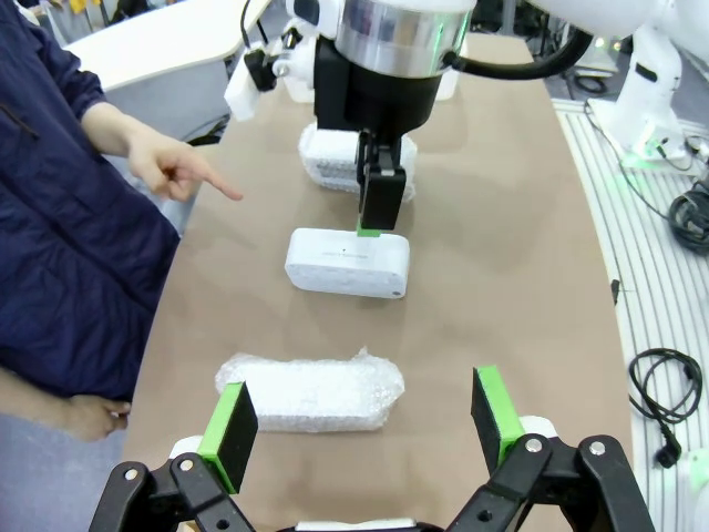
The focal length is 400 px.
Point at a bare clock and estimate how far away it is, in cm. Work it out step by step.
Pixel: (346, 263)
Endpoints: (286, 257), (408, 268)
Span in pixels = √((408 - 286)² + (268 - 257)²) = 122 px
Physical span ≈ 13.1 cm
Distance = focal length × physical span / span in pixels = 400 × 13.1 / 122 = 43.0 cm
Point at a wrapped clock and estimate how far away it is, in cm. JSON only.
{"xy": [311, 390], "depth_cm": 35.0}
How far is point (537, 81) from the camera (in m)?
0.675
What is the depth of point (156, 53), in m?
0.941
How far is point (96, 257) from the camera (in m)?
0.512
